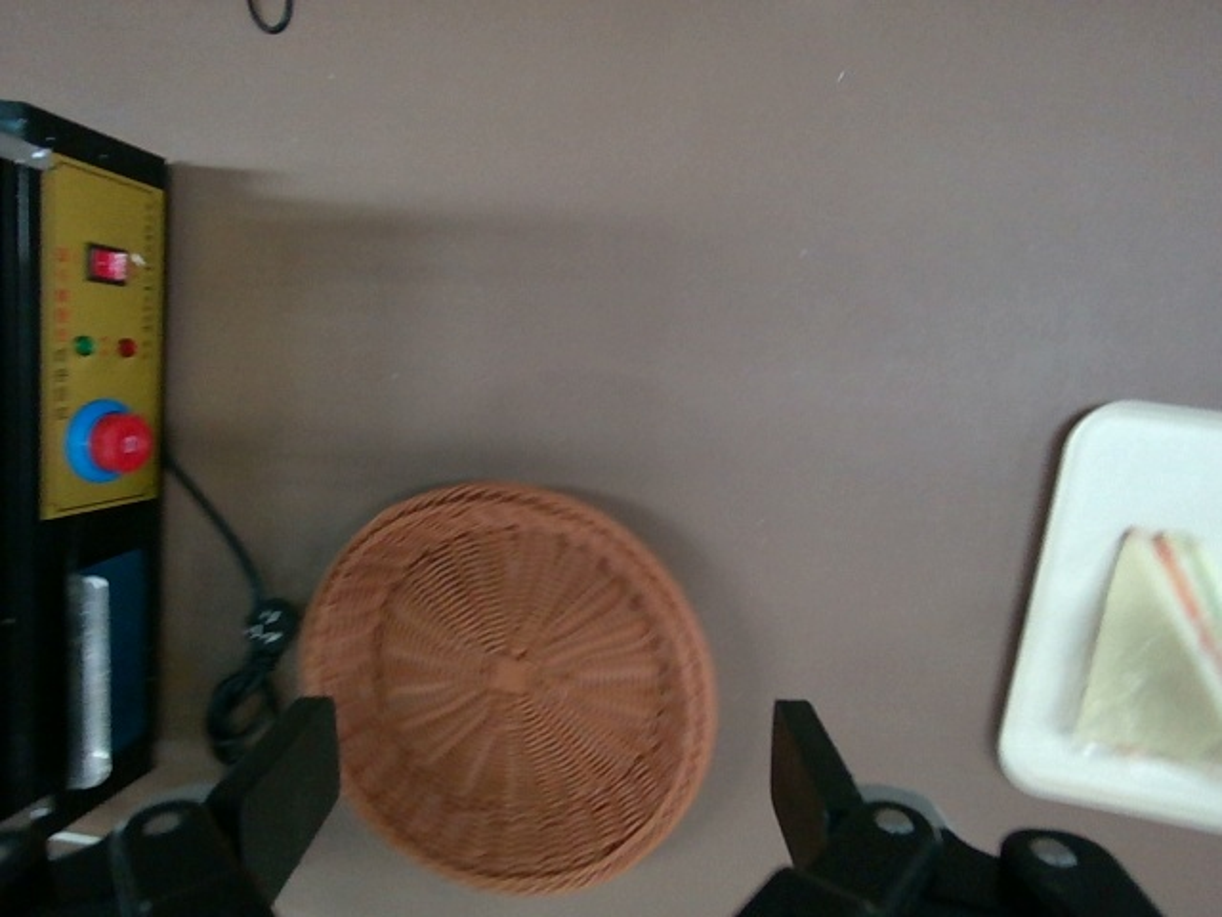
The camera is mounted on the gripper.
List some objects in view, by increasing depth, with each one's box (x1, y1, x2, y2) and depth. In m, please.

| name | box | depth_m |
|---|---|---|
| white tray | [999, 401, 1222, 833] | 0.470 |
| black yellow control box | [0, 101, 168, 827] | 0.471 |
| wrapped sandwich | [1075, 529, 1222, 766] | 0.483 |
| brown wicker basket | [302, 483, 716, 894] | 0.544 |

